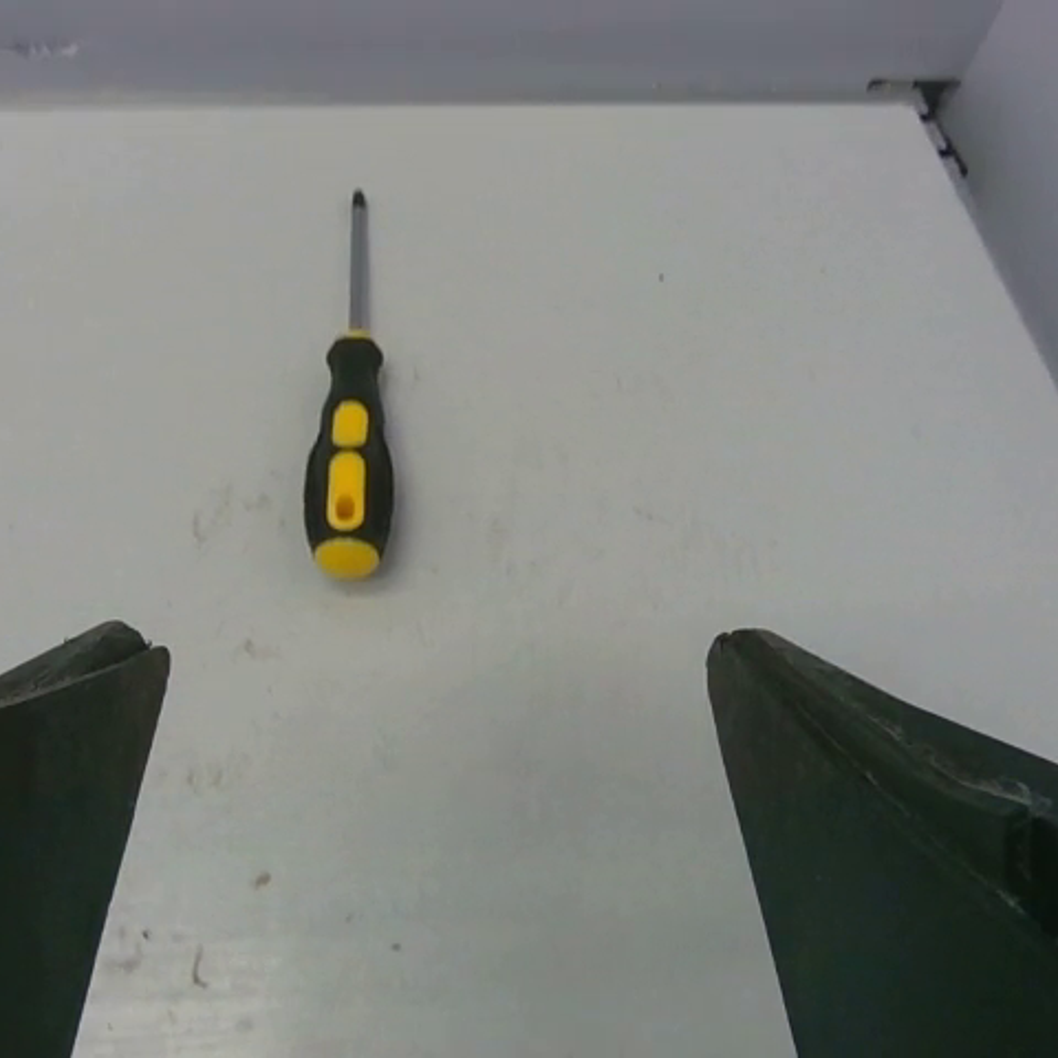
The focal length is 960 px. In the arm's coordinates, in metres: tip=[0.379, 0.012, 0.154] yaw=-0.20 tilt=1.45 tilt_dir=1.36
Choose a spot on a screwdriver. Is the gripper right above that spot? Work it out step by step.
Screwdriver: at (351, 463)
Spot straight below the gripper: (425, 873)
Gap right in the image ~ -0.025 m
Gap up in the image ~ 0.123 m
Image right, in the arm's axes = (cos(yaw), sin(yaw)) = (cos(-0.20), sin(-0.20)) = (0.980, -0.199)
Image up, in the arm's axes = (-sin(yaw), cos(yaw)) = (0.199, 0.980)
Move = gap right * image right + gap up * image up = -0.025 * (0.980, -0.199) + 0.123 * (0.199, 0.980) = (0.000, 0.126) m
Target = tip + move = (0.379, 0.012) + (0.000, 0.126) = (0.379, 0.138) m
Distance to move = sqrt(0.000**2 + 0.126**2) = 0.126 m
Lined up (within 0.02 m)? 0.126 >= 0.02, so no
